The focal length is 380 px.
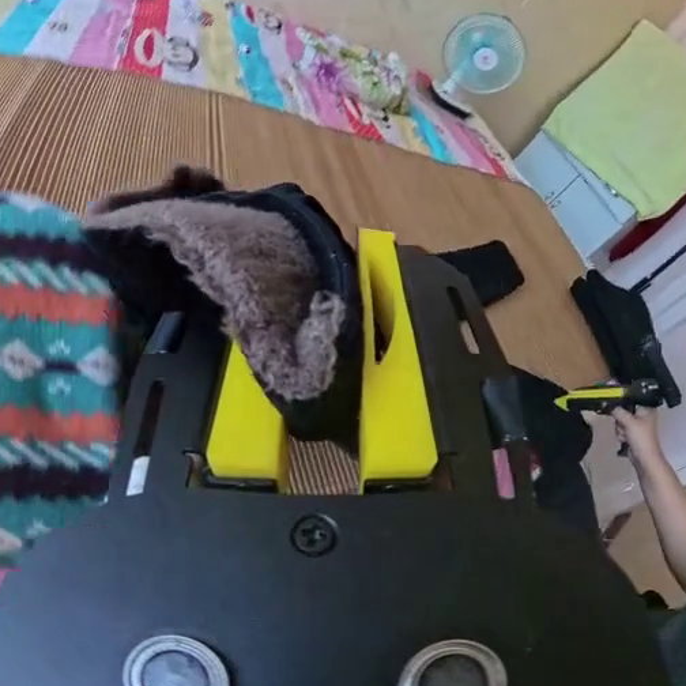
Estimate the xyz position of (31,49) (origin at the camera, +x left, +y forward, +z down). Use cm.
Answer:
(75.1, 53.1, -62.8)

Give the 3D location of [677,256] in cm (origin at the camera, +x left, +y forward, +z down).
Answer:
(-212.3, 186.6, -38.7)

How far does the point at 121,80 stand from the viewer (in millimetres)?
644

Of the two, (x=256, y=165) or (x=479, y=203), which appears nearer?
(x=256, y=165)

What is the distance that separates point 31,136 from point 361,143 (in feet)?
2.821

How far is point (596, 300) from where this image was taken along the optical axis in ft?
3.674

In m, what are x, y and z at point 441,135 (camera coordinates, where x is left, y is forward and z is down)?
(-0.407, 1.346, -0.805)

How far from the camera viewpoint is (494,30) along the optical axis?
1213mm

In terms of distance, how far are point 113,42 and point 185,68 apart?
222 millimetres

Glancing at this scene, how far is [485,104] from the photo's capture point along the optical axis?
1.916 m

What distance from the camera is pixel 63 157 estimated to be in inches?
20.07

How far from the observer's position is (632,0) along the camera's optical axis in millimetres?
1324

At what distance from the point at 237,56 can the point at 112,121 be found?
1.863ft

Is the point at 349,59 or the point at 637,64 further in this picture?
the point at 637,64

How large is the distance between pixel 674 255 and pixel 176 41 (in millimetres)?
2845

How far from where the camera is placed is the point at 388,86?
45.35 inches

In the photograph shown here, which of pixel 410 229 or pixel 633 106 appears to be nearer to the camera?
pixel 410 229

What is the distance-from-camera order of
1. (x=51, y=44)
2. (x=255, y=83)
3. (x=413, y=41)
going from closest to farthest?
(x=51, y=44) < (x=255, y=83) < (x=413, y=41)

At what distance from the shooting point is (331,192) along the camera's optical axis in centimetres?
83.2

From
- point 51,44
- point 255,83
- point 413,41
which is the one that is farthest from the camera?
point 413,41

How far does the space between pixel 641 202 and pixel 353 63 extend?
1917mm

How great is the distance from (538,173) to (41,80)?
2.729m

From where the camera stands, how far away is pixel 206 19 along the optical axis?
36.55 inches
